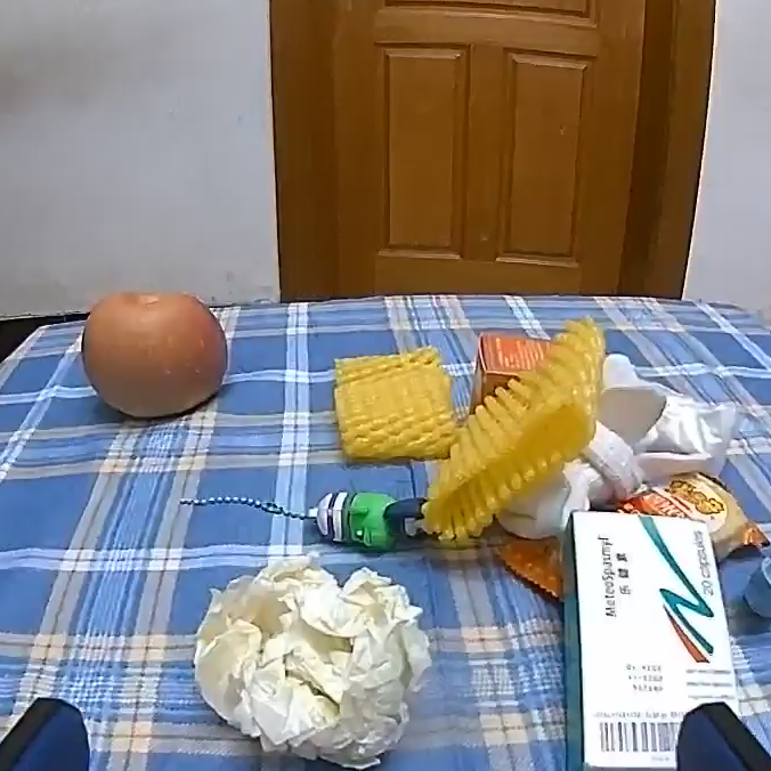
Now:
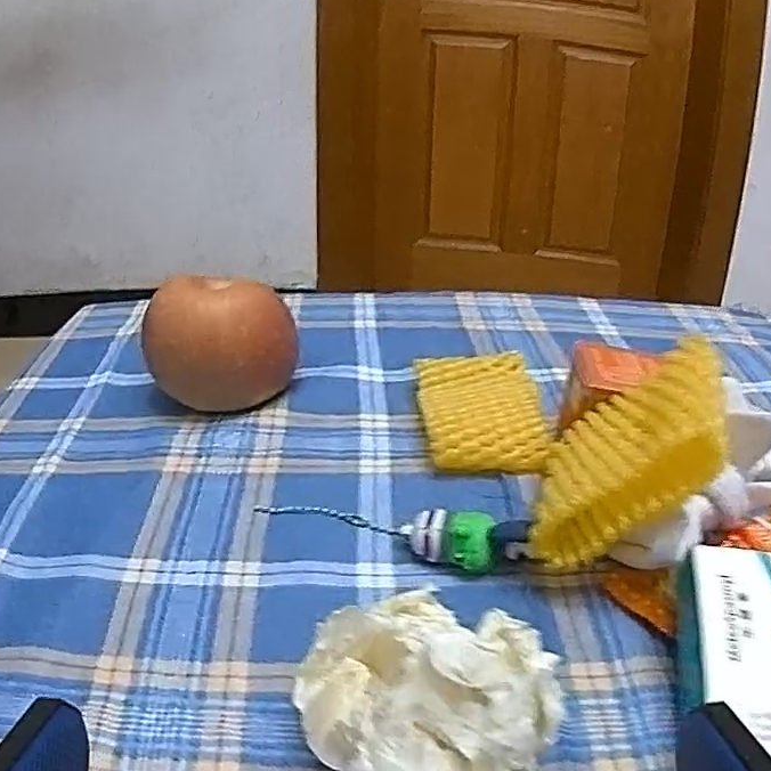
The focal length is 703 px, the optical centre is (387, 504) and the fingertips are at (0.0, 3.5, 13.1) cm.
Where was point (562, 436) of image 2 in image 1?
[465, 421]
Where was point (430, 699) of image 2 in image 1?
[303, 649]
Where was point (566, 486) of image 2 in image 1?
[454, 463]
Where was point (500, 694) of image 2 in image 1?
[362, 641]
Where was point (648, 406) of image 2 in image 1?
[533, 384]
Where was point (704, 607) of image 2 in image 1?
[581, 567]
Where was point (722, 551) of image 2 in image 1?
[605, 516]
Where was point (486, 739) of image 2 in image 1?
[351, 683]
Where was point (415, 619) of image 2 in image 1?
[295, 582]
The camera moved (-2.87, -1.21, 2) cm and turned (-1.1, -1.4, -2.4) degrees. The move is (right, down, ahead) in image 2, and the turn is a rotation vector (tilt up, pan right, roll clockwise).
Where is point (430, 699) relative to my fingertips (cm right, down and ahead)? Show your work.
Match in image 1: (303, 649)
Lens distortion: small
Without the rotation = (303, 649) rotated by (1.1, 1.4, 2.4) degrees = (315, 631)
Disparity in x = 315 - 430 = -115 px
Pixels from centre = 315 - 387 = -72 px
Depth = (focal length * move right - pixels from centre * move ahead) / disparity = (703 * (-2.87) - (-72) * 2) / (-115) = (-2017.61 - (-144)) / (-115) = -1873.61 / (-115) = 16.3 cm
Right of the camera ~ 1.0 cm
Down from the camera ~ 4.7 cm
Offset = (right, down, depth) - fingertips = (1.0, 4.7, 16.3) - (0.0, 3.5, 13.1) = (1.0, 1.2, 3.2) cm
Between the fingers? no
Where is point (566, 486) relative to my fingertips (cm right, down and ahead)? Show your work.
Match in image 1: (454, 463)
Lens distortion: small
Without the rotation = (454, 463) rotated by (1.1, 1.4, 2.4) degrees = (473, 453)
Disparity in x = 473 - 566 = -93 px
Pixels from centre = 473 - 387 = 86 px
Depth = (focal length * move right - pixels from centre * move ahead) / disparity = (703 * (-2.87) - 86 * 2) / (-93) = (-2017.61 - 172) / (-93) = -2189.61 / (-93) = 23.5 cm
Right of the camera = (x - centre x) * depth / focal length = (566 - 387) * 23.5 / 703 = 6.0 cm
Down from the camera = (y - centre y) * depth / focal length = (486 - 504) * 23.5 / 703 = -0.6 cm
Offset = (right, down, depth) - fingertips = (6.0, -0.6, 23.5) - (0.0, 3.5, 13.1) = (6.0, -4.1, 10.4) cm
Between the fingers? no
